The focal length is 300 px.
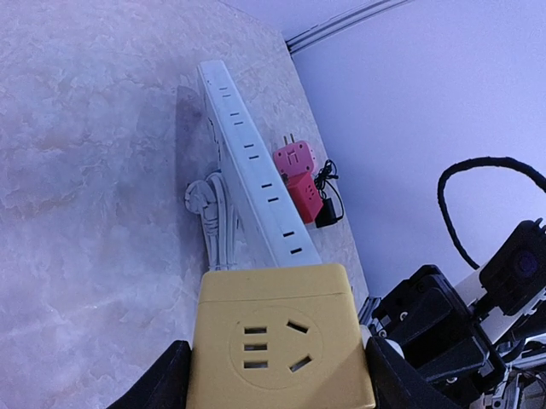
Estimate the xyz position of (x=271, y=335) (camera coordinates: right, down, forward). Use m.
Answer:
(-0.001, 0.043, 0.093)

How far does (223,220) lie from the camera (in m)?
0.303

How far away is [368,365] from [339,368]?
0.013 metres

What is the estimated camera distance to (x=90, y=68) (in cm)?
24.4

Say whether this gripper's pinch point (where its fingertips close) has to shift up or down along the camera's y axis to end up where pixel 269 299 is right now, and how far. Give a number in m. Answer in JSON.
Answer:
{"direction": "up", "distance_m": 0.017}

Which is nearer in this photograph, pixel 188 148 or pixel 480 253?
pixel 188 148

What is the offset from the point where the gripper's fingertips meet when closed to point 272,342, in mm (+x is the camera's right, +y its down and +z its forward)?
(-2, -6, -3)

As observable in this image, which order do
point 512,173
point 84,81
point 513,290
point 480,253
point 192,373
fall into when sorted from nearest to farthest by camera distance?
point 192,373 < point 513,290 < point 84,81 < point 512,173 < point 480,253

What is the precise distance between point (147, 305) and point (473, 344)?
10.10 inches

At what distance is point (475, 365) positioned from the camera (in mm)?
125

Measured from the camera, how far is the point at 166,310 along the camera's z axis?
26.4 cm

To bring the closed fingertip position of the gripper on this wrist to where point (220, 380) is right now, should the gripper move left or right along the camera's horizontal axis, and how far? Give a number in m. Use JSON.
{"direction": "left", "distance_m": 0.018}

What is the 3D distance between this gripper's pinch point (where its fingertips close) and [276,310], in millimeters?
15

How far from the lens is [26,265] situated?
167 millimetres

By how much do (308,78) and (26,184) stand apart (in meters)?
0.729

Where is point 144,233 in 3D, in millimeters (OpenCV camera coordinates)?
(-122, 27, 266)

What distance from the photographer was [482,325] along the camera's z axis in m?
0.154

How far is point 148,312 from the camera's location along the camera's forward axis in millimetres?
247

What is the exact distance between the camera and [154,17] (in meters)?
0.330

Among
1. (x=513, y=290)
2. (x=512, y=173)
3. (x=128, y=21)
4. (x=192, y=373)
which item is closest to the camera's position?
(x=192, y=373)

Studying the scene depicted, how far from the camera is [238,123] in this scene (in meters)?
0.255

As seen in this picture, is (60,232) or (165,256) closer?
(60,232)

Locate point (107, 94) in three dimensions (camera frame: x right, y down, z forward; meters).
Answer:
(-0.167, -0.112, 0.259)

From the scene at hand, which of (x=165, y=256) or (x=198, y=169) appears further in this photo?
(x=198, y=169)

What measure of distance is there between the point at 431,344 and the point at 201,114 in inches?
13.93

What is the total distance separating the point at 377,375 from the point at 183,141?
0.316 meters

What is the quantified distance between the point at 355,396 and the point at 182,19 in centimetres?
47.8
